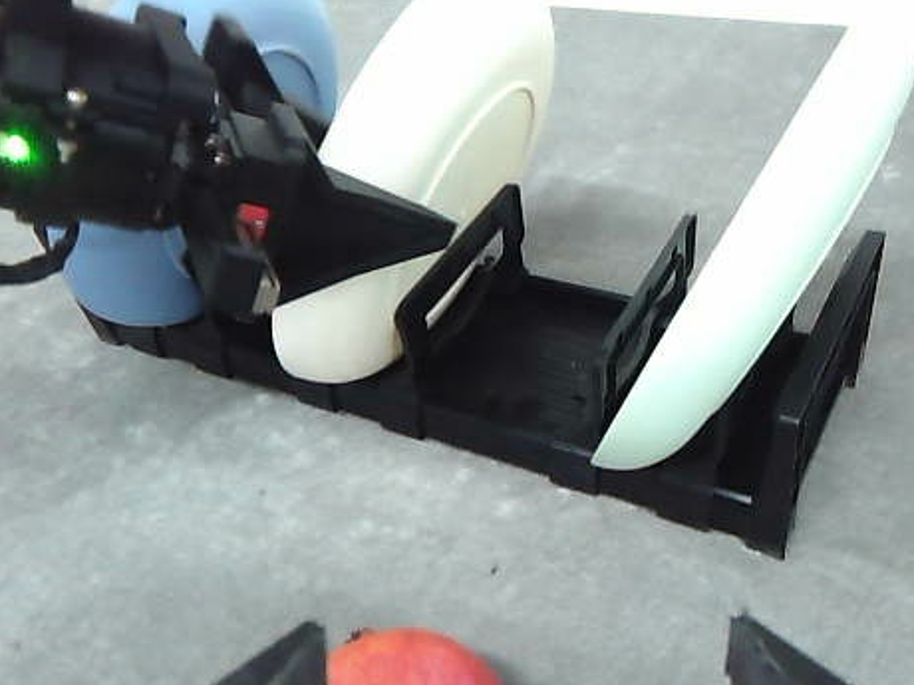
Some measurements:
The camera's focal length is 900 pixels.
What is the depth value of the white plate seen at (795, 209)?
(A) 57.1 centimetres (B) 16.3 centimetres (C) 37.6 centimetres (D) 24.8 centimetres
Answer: D
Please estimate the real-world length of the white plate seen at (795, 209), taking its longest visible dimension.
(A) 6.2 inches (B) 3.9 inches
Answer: A
